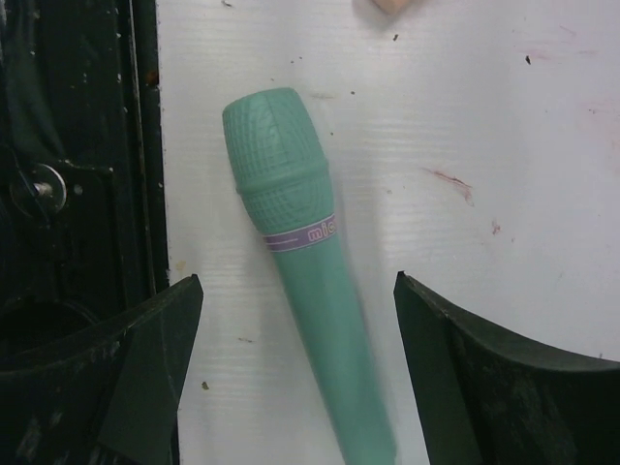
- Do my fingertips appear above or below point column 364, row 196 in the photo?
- The fingertips appear below point column 364, row 196 in the photo.
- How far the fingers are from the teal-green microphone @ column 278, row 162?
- The fingertips are 5.3 cm from the teal-green microphone @ column 278, row 162.
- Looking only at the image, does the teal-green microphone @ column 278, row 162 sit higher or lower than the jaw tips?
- The teal-green microphone @ column 278, row 162 is higher in the image.
